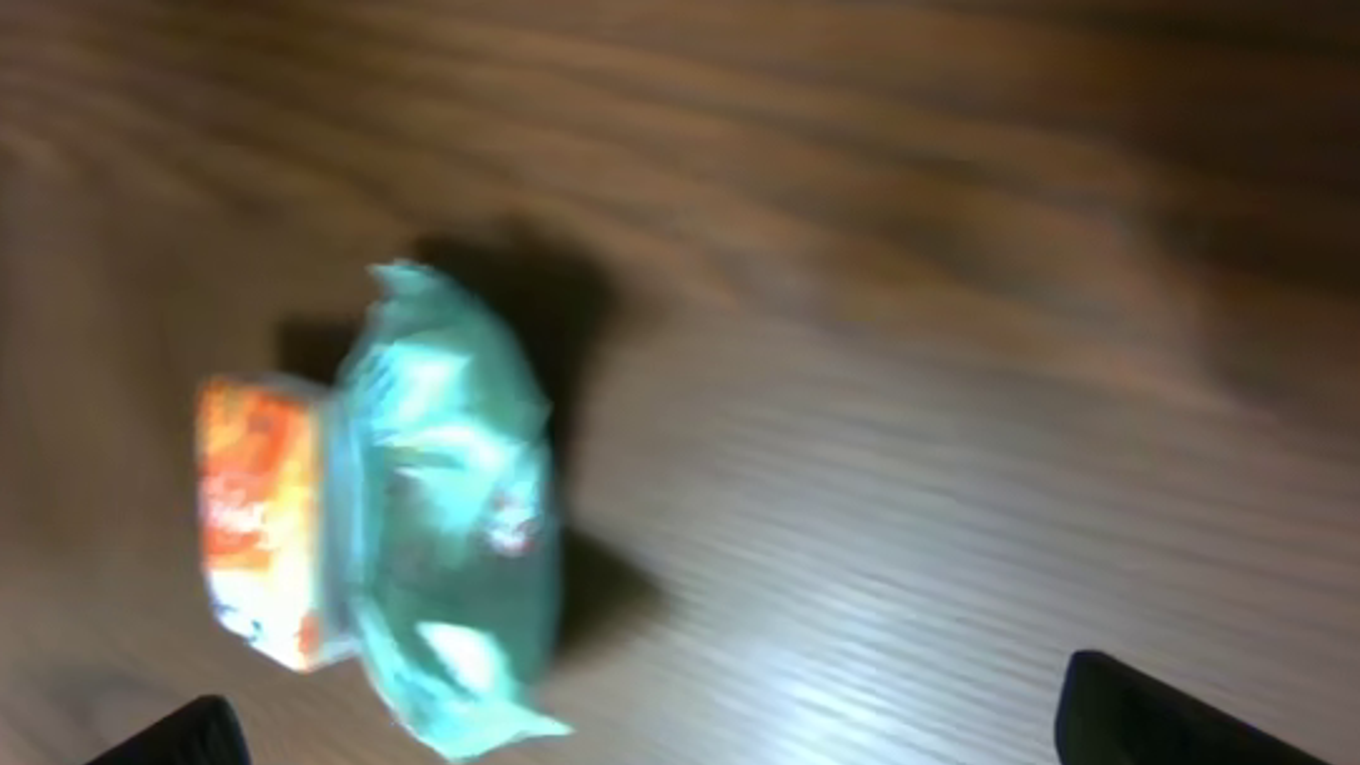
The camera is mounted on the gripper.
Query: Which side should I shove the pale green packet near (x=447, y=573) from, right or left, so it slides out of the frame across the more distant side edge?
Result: Left.
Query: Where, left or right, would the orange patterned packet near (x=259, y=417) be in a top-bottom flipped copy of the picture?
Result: Left.
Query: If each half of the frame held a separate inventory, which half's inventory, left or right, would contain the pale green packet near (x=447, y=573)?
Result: Left.
